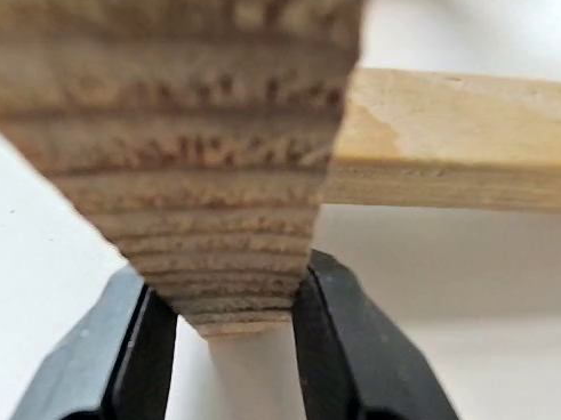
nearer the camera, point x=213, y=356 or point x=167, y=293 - point x=167, y=293
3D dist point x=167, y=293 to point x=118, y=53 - 0.049 m
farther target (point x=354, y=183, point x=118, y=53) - point x=354, y=183
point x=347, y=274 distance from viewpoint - 0.073 m
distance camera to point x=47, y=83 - 0.035 m
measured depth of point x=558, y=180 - 0.104 m
